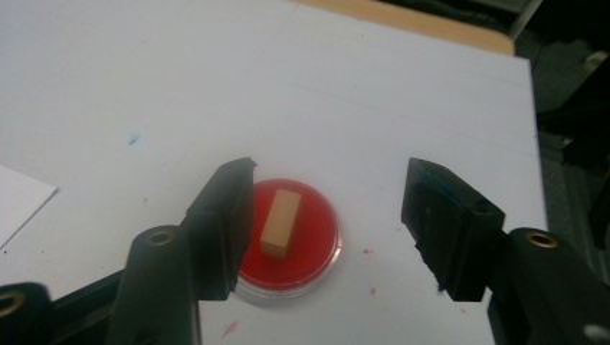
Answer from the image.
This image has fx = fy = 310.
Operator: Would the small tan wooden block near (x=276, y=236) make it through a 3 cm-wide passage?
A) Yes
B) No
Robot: A
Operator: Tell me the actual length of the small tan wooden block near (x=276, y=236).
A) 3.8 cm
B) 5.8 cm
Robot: A
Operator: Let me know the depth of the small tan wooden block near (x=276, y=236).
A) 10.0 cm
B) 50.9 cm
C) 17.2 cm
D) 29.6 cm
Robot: C
